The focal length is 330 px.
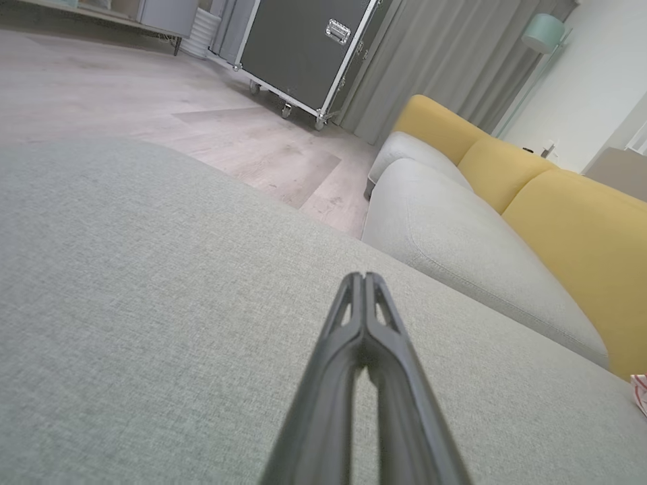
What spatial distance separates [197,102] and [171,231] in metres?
1.863

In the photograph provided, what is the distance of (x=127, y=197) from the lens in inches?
11.45

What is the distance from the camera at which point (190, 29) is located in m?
2.522

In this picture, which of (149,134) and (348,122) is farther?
(348,122)

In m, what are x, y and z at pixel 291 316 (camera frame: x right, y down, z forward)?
(-0.023, 0.054, 0.241)

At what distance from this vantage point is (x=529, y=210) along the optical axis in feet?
4.461

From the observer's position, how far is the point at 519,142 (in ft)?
8.368

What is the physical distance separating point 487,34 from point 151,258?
3.801 metres

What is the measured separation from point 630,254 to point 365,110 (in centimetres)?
304.4

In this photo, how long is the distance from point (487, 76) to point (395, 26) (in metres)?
1.017

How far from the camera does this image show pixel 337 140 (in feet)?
9.364

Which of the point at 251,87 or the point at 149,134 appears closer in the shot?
the point at 149,134

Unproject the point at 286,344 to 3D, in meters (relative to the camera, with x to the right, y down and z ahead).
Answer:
(-0.024, 0.067, 0.219)

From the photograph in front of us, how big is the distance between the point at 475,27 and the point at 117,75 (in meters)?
3.018

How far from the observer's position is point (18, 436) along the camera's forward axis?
5.10 inches

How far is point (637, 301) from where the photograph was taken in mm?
688

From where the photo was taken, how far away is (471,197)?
4.363ft

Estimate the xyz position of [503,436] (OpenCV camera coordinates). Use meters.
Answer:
(0.134, 0.145, 0.224)

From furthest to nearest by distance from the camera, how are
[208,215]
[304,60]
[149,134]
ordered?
[304,60] → [149,134] → [208,215]

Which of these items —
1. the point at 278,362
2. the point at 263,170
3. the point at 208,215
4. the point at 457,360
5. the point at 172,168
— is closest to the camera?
the point at 278,362

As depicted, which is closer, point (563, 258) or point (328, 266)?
point (328, 266)

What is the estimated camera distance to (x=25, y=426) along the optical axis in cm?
13.3

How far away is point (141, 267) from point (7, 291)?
0.066 meters
